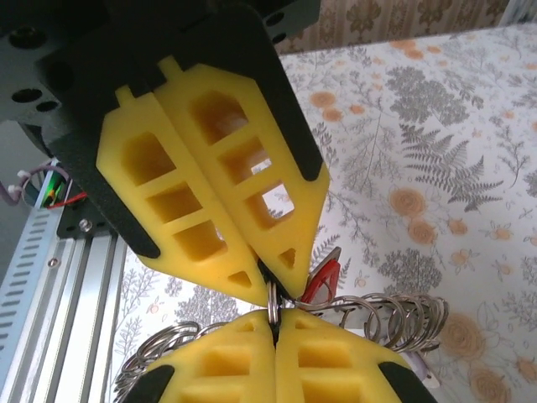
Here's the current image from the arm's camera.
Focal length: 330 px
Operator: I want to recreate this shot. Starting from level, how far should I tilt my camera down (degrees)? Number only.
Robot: 52
